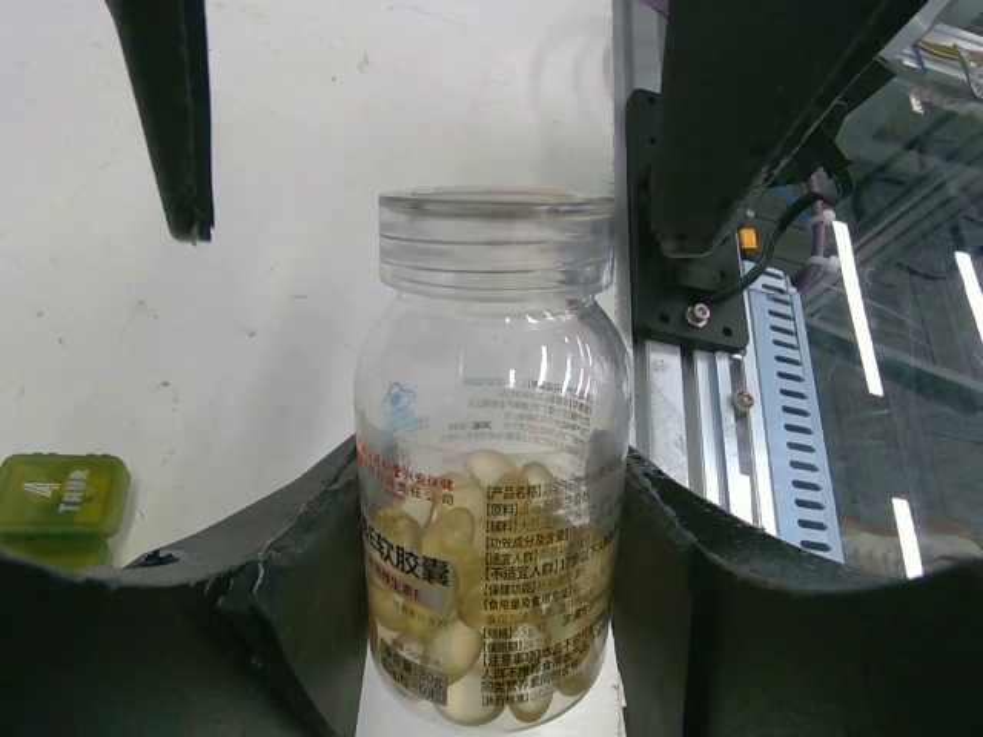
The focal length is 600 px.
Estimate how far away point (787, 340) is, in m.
0.366
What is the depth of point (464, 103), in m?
0.381
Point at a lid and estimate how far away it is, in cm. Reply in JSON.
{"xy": [495, 238], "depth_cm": 8.4}
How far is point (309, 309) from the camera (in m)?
0.294
